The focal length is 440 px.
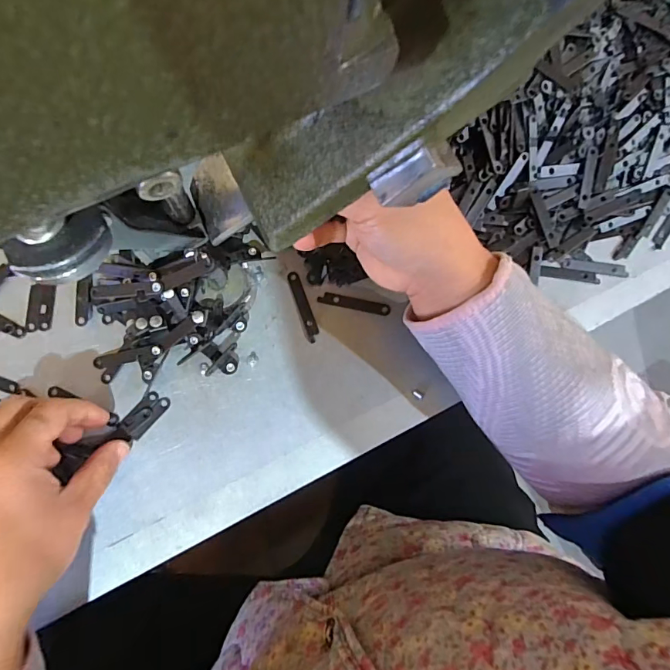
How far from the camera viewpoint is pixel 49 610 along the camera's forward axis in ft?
0.854

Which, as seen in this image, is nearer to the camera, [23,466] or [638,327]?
[23,466]

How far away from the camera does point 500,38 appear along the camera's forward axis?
0.305ft

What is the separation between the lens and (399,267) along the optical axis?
0.255 metres

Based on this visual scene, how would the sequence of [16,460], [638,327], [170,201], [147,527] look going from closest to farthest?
[170,201], [16,460], [147,527], [638,327]

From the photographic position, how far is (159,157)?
0.077 metres

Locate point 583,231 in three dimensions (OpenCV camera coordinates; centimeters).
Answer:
(19.4, -8.2, 35.4)

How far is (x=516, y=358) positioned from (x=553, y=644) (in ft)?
0.444

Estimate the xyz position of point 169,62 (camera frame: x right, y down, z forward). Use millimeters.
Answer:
(-23, -38, 58)

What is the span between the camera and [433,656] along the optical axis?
244 mm

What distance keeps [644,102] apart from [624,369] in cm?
23.9

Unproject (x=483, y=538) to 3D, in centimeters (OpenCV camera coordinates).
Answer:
(13.2, 18.2, 41.9)

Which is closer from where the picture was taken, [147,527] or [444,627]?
[444,627]

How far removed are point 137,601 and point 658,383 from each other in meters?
1.385

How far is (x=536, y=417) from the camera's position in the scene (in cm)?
27.3

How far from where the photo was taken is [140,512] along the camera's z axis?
11.46 inches

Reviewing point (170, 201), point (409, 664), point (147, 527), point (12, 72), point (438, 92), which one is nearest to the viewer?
point (12, 72)

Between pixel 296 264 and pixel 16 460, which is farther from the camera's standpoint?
pixel 296 264

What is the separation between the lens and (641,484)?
0.926ft

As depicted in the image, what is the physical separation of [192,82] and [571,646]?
26.4 centimetres

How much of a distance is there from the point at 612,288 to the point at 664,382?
1.163m

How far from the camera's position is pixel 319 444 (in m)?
0.312

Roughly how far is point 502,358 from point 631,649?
134 mm
